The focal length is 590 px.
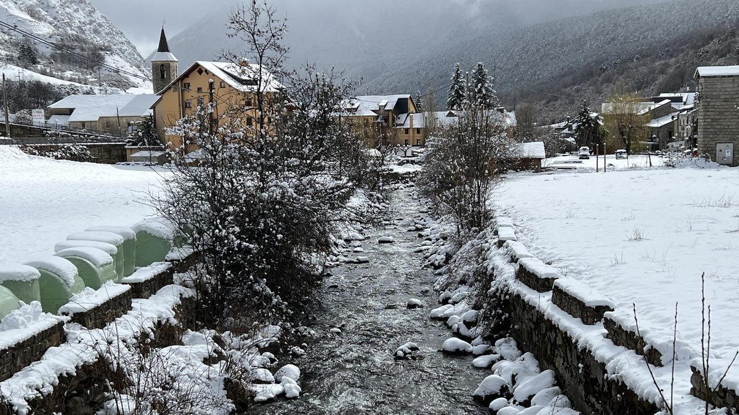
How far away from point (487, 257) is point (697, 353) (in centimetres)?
769

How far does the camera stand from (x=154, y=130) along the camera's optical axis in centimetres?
5797

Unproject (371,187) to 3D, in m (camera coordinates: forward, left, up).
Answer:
(34.72, -0.13, 1.16)

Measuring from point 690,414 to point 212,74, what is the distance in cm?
5004

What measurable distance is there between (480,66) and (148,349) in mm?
65576

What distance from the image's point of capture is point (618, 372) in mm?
6375

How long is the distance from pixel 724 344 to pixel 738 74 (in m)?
35.6

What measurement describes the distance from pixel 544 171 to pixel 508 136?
3177 mm

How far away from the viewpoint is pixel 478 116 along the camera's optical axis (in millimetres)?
21047

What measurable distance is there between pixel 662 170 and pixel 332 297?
2338cm

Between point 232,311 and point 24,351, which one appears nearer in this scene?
point 24,351

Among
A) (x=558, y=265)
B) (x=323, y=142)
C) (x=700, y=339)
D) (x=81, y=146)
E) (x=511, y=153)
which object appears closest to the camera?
(x=700, y=339)

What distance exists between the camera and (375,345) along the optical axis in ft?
37.3

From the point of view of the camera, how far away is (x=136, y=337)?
8.82 meters

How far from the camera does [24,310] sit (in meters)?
7.29

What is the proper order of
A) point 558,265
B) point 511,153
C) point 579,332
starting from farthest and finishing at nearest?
point 511,153 → point 558,265 → point 579,332

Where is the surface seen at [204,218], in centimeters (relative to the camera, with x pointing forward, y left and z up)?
(1179, 330, -22)

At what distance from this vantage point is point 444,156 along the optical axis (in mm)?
28344

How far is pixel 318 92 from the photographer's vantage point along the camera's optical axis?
2136cm

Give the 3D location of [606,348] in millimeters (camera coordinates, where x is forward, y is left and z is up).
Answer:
(6957, -2799, -1663)

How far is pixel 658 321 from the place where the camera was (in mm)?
6957

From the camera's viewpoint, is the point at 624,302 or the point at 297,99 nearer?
the point at 624,302

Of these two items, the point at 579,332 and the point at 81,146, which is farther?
the point at 81,146
